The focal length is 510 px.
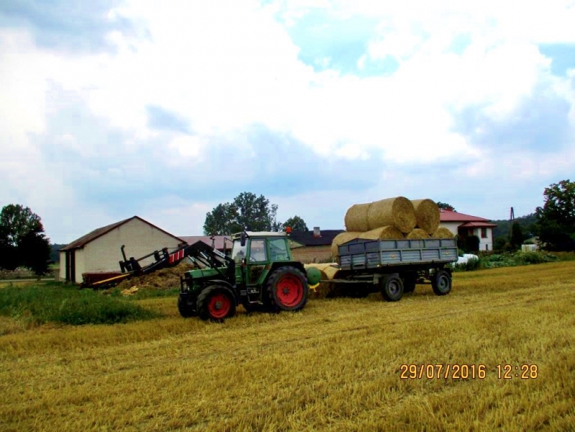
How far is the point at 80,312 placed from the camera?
1086cm

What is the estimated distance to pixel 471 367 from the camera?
5.92 m

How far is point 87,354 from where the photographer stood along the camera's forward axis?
7656 millimetres

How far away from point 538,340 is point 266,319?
535cm

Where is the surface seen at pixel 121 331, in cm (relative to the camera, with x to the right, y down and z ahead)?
(-303, 210, 936)

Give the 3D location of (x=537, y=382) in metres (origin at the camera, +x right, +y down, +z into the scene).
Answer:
(2.56, 1.70, 5.26)

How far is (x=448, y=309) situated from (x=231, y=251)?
201 inches

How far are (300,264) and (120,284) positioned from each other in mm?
14951

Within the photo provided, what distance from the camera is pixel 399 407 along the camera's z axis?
4730 millimetres

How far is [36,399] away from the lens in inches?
214

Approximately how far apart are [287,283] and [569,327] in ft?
19.2

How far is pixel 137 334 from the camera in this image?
29.8ft

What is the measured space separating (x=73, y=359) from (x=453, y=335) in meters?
5.56

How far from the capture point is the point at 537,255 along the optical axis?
3291cm

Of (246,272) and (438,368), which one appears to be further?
(246,272)

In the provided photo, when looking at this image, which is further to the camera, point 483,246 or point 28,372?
point 483,246

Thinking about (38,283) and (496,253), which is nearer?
(38,283)

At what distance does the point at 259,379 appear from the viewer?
5.81m

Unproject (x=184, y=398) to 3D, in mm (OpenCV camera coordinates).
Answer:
(-1053, 1861, 5242)

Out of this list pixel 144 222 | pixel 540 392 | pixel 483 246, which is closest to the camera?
pixel 540 392

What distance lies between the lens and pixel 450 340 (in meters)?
7.33

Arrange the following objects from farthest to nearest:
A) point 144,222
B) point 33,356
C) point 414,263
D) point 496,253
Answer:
1. point 496,253
2. point 144,222
3. point 414,263
4. point 33,356

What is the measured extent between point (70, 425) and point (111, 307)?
6763 millimetres
